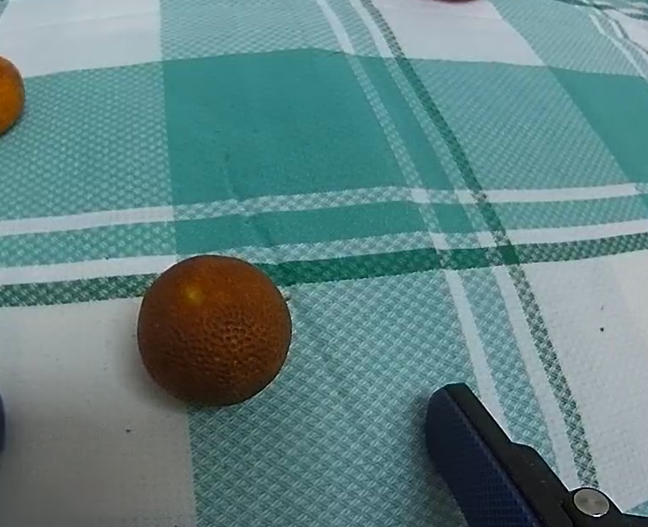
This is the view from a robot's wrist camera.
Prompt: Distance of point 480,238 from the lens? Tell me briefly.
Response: Point 480,238 is at a depth of 15.2 cm.

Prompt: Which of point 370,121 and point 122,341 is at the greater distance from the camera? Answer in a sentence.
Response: Comparing how far point 370,121 and point 122,341 are from the camera, the farther is point 370,121.

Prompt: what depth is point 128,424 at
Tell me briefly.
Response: The image puts point 128,424 at a depth of 10.6 cm.

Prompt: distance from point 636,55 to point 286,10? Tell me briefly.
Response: From point 636,55 to point 286,10 it is 20.5 cm.

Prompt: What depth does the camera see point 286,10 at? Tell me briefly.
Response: In camera coordinates, point 286,10 has a depth of 21.1 cm.

